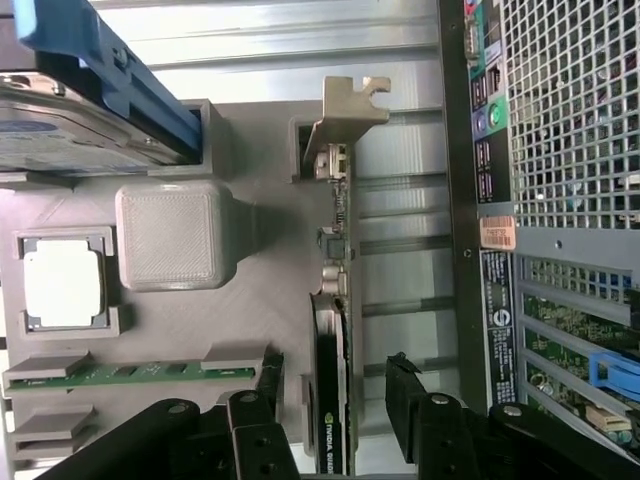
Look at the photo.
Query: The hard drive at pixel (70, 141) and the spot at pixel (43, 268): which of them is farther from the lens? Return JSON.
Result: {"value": "spot at pixel (43, 268)"}
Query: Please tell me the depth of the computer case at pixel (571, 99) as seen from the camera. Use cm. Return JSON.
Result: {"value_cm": 14.7}
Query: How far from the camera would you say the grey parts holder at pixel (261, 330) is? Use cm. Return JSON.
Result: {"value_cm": 24.8}
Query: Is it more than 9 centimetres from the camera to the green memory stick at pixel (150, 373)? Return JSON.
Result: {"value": true}
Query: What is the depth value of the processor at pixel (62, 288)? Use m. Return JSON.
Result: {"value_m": 0.223}
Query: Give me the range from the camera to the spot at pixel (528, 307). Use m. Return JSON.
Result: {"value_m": 0.236}
